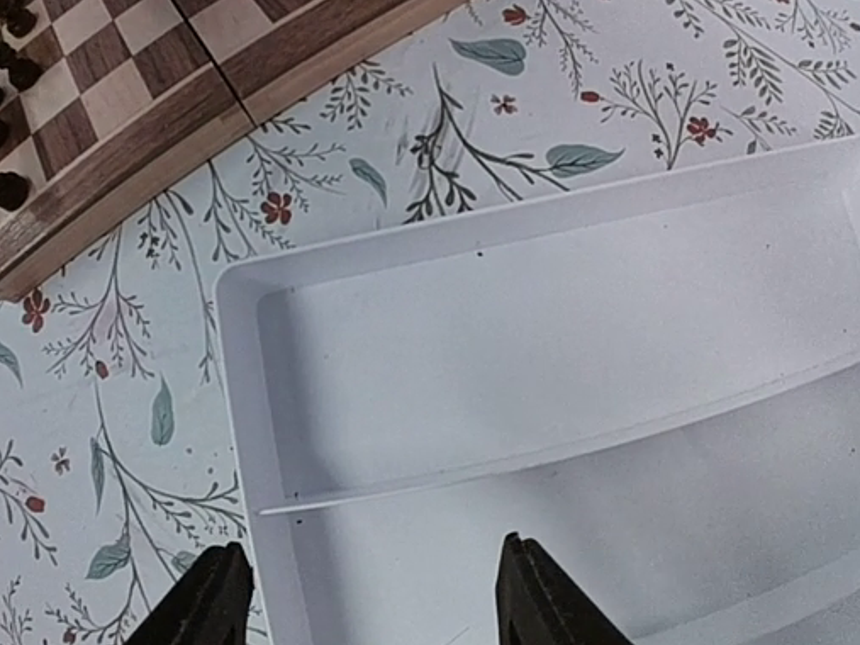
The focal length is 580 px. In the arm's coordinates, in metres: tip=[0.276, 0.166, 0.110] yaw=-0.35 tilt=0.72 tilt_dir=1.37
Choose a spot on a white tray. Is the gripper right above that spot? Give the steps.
White tray: at (452, 384)
Where the gripper would land: (408, 502)
Error right in the picture ~ 0.017 m
Error up in the picture ~ 0.041 m
Picture right, in the arm's axes = (cos(yaw), sin(yaw)) = (cos(-0.35), sin(-0.35)) = (0.939, -0.343)
Picture up, in the arm's axes = (-sin(yaw), cos(yaw)) = (0.343, 0.939)
Move = error right * picture right + error up * picture up = 0.017 * (0.939, -0.343) + 0.041 * (0.343, 0.939) = (0.030, 0.033) m
Target = tip + move = (0.276, 0.166) + (0.030, 0.033) = (0.306, 0.199) m
Distance to move = sqrt(0.030**2 + 0.033**2) = 0.045 m
Lined up (within 0.02 m)? 0.045 >= 0.02, so no
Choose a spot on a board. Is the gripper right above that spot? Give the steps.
Board: at (184, 2)
Where the gripper would land: (408, 502)
Error right in the picture ~ -0.090 m
Error up in the picture ~ 0.210 m
Picture right, in the arm's axes = (cos(yaw), sin(yaw)) = (cos(-0.35), sin(-0.35)) = (0.939, -0.343)
Picture up, in the arm's axes = (-sin(yaw), cos(yaw)) = (0.343, 0.939)
Move = error right * picture right + error up * picture up = -0.090 * (0.939, -0.343) + 0.210 * (0.343, 0.939) = (-0.012, 0.228) m
Target = tip + move = (0.276, 0.166) + (-0.012, 0.228) = (0.264, 0.394) m
Distance to move = sqrt((-0.012)**2 + 0.228**2) = 0.228 m
Lined up (within 0.02 m)? 0.228 >= 0.02, so no
